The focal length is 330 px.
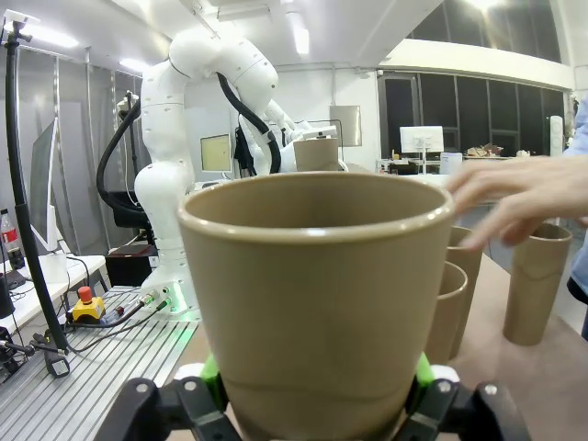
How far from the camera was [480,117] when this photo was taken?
5121 mm

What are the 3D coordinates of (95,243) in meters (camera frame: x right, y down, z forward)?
(-2.580, 0.161, 3.746)

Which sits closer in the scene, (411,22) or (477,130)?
(411,22)

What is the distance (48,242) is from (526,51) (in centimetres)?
652.2

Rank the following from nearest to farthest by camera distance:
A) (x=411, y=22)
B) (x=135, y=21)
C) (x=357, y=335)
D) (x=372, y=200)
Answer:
(x=357, y=335) < (x=372, y=200) < (x=135, y=21) < (x=411, y=22)

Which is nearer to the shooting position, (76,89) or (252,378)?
(252,378)

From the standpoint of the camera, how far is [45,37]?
7.552 feet

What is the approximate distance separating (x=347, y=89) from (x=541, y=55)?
12.365ft

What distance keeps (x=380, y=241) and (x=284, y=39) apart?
189.89 inches

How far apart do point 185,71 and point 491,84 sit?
6.068m

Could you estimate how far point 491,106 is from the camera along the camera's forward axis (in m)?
4.952

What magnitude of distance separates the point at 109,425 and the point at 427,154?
5.496 metres

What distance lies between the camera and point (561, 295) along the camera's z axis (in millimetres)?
2033

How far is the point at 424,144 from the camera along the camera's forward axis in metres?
4.712

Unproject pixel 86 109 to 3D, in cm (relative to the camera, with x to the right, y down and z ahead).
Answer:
(-261.8, -154.2, 339.4)

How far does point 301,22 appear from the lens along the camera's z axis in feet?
11.332

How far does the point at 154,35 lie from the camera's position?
3.362 m

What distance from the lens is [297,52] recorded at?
4.652m

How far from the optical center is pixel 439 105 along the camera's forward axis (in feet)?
17.457

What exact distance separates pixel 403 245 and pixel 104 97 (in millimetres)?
4859

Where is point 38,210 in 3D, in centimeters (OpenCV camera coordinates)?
(-77.9, -6.3, 78.9)

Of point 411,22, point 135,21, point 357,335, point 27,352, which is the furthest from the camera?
point 411,22

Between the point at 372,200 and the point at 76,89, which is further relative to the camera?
the point at 76,89
